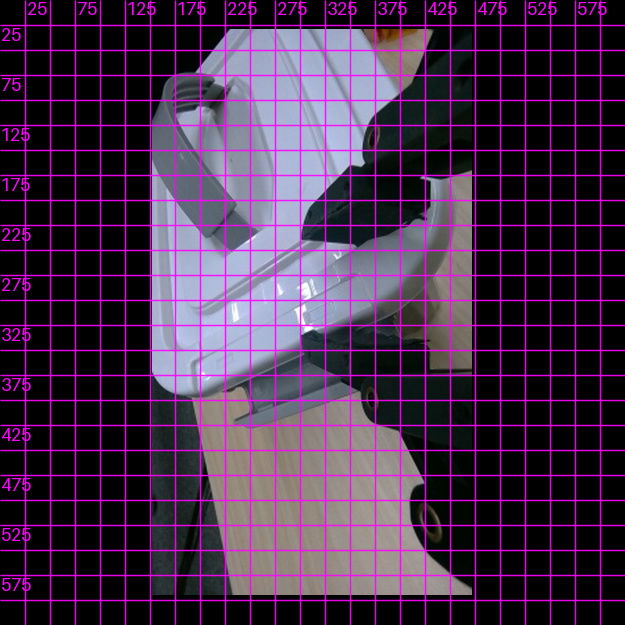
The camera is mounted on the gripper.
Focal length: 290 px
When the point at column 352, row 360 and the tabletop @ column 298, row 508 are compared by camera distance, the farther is the tabletop @ column 298, row 508.
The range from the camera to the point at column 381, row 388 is 65 millimetres.
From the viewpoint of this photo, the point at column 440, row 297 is 212 millimetres away.
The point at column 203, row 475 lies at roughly 1184 millimetres from the camera.
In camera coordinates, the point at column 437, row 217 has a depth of 85 millimetres.
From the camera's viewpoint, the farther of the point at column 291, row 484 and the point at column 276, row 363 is the point at column 291, row 484.
